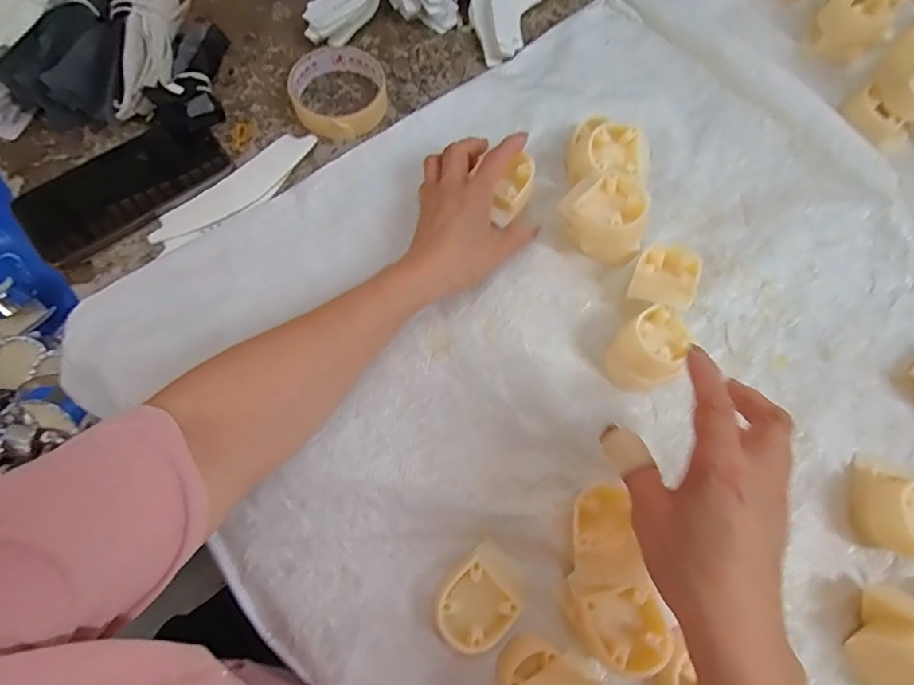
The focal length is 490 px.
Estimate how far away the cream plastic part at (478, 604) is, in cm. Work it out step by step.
Edge pixels: (444, 640), (515, 569)
Real size ≈ 6.5 cm
Size in the image = sqrt((515 - 444)^2 + (640 - 569)^2) = 100 px
Distance = focal length * real size / size in the image = 490 * 6.5 / 100 = 31.9 cm
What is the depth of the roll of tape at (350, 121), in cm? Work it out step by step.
Edge pixels: (287, 92), (387, 92)
Real size ≈ 9.0 cm
Size in the image = 387 - 287 = 100 px
Distance = focal length * real size / size in the image = 490 * 9.0 / 100 = 44.1 cm
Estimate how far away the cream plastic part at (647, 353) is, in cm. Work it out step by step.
Edge pixels: (608, 377), (685, 326)
Real size ≈ 6.9 cm
Size in the image = sqrt((685 - 608)^2 + (377 - 326)^2) = 92 px
Distance = focal length * real size / size in the image = 490 * 6.9 / 92 = 36.8 cm
